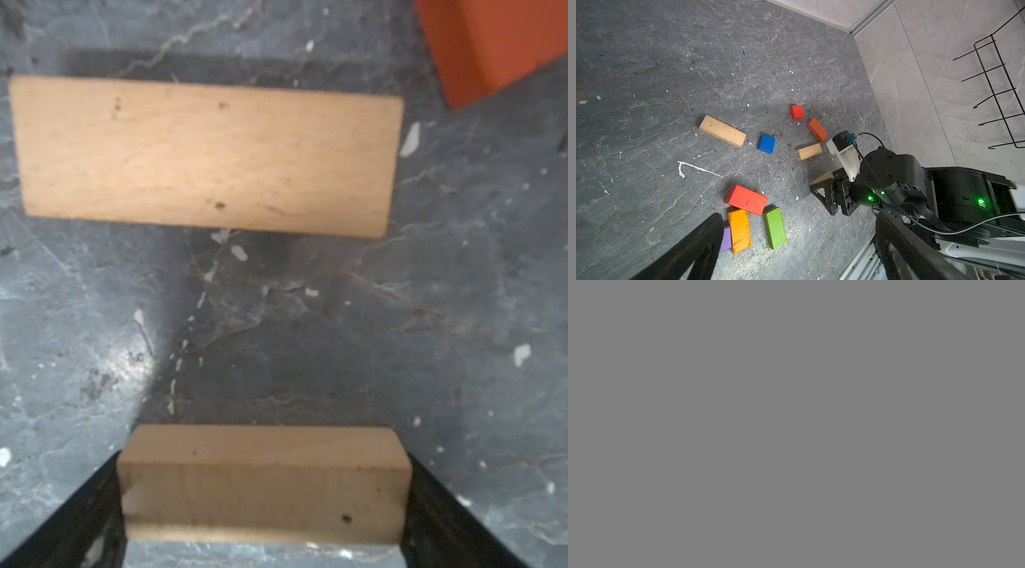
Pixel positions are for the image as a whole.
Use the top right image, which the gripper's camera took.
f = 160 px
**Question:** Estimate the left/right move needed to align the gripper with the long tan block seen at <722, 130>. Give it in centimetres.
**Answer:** 13.5 centimetres left

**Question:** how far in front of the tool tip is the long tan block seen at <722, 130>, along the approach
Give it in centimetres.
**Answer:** 19.2 centimetres

